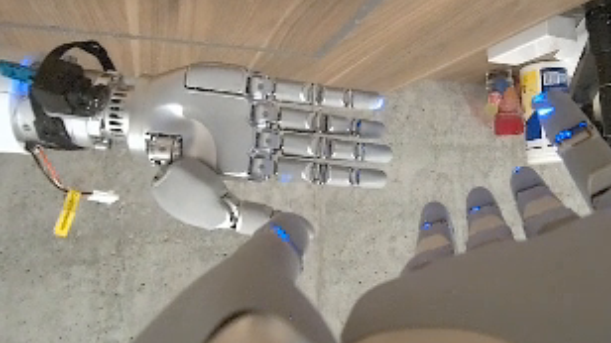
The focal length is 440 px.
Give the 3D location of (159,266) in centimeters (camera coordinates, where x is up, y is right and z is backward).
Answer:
(-15.0, -24.4, -85.8)

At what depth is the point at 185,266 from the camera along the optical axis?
86.9 cm

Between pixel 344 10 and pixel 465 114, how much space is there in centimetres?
67.0

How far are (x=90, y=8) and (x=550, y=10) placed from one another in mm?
569

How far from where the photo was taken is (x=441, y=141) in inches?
42.13

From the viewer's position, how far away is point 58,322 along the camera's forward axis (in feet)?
2.66

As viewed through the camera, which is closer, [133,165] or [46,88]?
[46,88]

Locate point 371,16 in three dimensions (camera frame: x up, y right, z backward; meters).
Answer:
(0.187, 0.089, -0.556)

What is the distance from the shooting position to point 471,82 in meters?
1.10

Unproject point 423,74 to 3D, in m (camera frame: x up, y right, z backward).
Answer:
(0.180, 0.240, -0.845)

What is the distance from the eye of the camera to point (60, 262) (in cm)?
81.9

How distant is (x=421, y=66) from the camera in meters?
0.79

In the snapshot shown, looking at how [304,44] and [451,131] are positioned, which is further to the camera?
[451,131]

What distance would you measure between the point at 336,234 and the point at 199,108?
0.61m

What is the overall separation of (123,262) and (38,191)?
0.17 m

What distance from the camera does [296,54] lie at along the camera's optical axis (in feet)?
2.38

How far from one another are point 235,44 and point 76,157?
0.35 m

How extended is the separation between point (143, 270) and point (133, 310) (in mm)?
60

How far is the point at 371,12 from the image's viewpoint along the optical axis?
0.54m

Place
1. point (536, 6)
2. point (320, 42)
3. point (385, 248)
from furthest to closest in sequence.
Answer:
point (385, 248), point (320, 42), point (536, 6)

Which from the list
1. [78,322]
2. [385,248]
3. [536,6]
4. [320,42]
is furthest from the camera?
[385,248]

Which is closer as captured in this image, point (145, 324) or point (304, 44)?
point (304, 44)

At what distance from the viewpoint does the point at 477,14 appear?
1.763 feet
